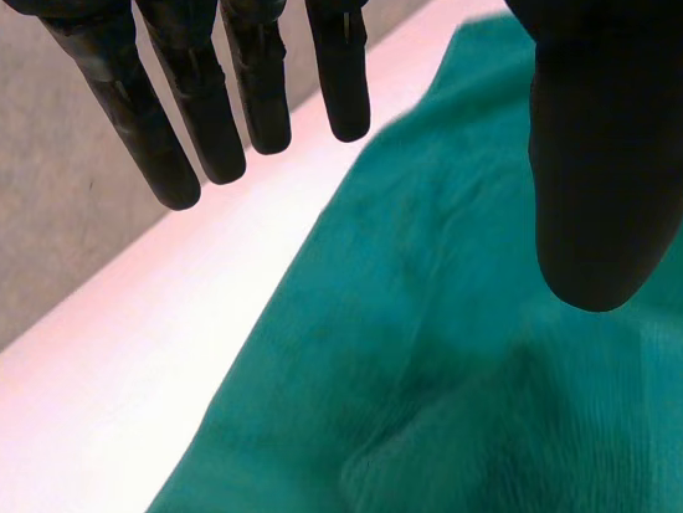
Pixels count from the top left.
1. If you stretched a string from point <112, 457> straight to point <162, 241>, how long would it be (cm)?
Looks like 34.8 cm.
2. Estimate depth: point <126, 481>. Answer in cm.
Point <126, 481> sits about 35.5 cm away.
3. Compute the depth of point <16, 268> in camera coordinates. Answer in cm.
The camera is 66.2 cm from point <16, 268>.
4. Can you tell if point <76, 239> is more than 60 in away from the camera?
no
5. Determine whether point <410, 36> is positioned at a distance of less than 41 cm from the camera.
no
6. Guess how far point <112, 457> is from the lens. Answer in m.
Close to 0.381 m.
